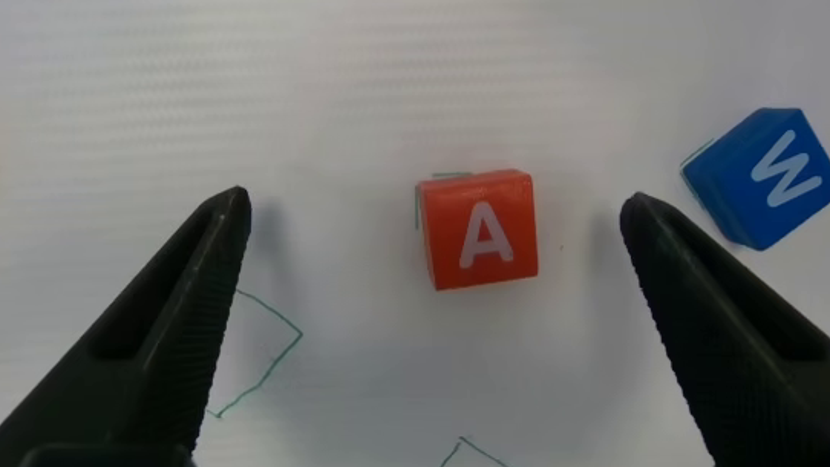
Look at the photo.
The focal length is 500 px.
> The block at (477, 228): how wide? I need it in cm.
3.1 cm
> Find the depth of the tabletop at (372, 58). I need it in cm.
13.8 cm
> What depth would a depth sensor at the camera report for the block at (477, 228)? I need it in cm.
13.5 cm
